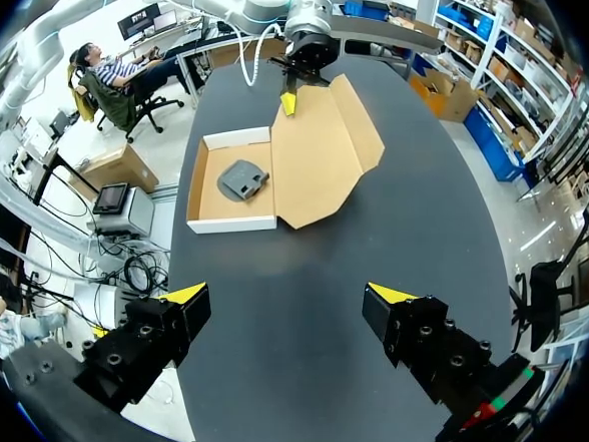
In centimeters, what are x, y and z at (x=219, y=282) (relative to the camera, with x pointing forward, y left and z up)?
(30.5, 11.5, -9.6)

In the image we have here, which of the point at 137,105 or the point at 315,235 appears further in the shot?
the point at 137,105

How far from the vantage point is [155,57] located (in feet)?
3.738

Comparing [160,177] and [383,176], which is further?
[160,177]

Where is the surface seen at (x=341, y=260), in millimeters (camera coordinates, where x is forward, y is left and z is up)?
(320, -73, -61)

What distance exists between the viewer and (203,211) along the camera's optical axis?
13.91 inches

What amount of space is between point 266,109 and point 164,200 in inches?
39.80

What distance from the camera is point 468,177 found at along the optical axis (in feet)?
1.285

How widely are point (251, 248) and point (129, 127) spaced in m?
1.954

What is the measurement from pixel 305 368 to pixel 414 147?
49.8 centimetres

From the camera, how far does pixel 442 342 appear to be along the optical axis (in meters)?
0.049

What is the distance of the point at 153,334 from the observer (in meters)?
0.055

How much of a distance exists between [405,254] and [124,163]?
1.371m

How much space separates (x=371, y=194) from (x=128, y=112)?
6.454ft

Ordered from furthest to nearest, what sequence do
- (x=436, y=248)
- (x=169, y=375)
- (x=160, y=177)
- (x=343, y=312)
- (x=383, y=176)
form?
(x=160, y=177), (x=169, y=375), (x=383, y=176), (x=436, y=248), (x=343, y=312)

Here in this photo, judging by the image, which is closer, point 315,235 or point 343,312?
point 343,312

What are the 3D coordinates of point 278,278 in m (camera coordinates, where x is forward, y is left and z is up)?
(0.309, 0.023, -0.086)

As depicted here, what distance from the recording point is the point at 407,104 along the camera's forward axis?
498mm

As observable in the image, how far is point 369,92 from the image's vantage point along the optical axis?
1.677 feet

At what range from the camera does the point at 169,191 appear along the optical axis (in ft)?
3.953

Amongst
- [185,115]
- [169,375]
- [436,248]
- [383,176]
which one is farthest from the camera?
[185,115]

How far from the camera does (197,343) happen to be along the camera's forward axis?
0.862 ft

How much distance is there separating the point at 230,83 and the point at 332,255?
1.913 ft
